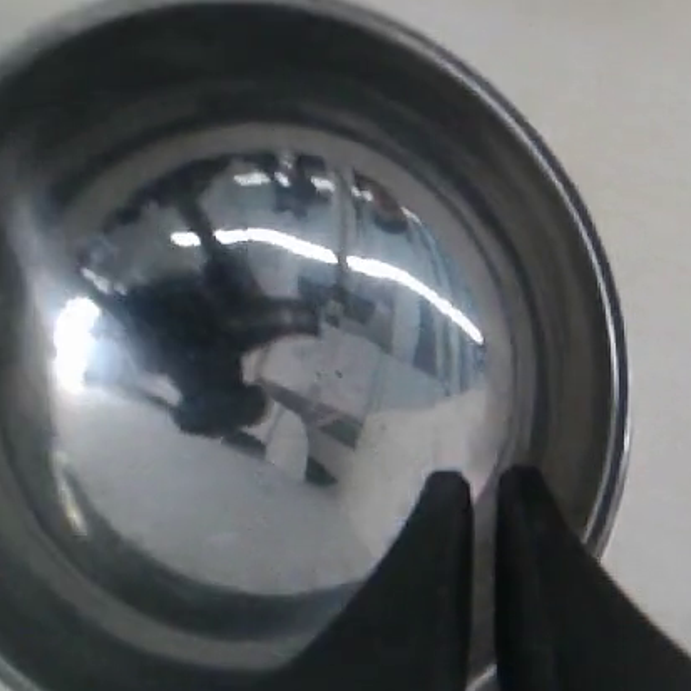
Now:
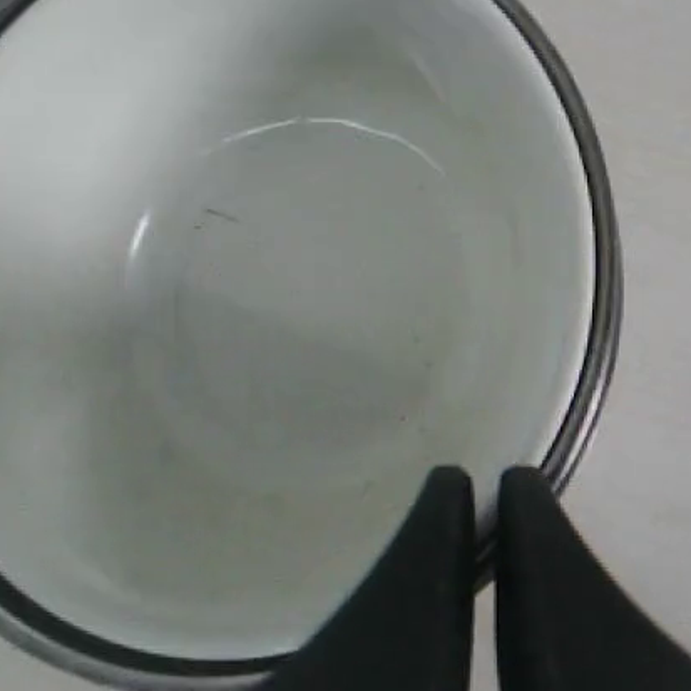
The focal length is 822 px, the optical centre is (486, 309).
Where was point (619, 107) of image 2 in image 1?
[642, 230]
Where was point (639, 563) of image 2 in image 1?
hidden
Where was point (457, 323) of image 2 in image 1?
[498, 445]
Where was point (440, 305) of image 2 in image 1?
[480, 426]
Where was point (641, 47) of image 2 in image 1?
[661, 173]
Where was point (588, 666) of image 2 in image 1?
on the gripper
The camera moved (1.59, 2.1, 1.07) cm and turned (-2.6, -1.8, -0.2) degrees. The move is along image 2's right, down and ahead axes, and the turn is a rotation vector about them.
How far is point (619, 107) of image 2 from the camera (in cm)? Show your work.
Match in image 1: (642, 230)
Lens distortion: small
With the camera's turn undone = (642, 230) rotated by (2.6, 1.8, 0.2) degrees = (670, 192)
Disparity in y = 192 − 107 = 85 px
Pixels from centre = 192 − 309 = -117 px
Depth = (focal length × move down − pixels from centre × move ahead) / disparity = (822 × 2.1 − (-117) × 1.07) / 85 = (1726.2 − (-125.19)) / 85 = 1851.39 / 85 = 21.8 cm
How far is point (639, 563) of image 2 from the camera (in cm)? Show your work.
Match in image 1: hidden, so can't triangulate
Depth ≈ 19.5 cm
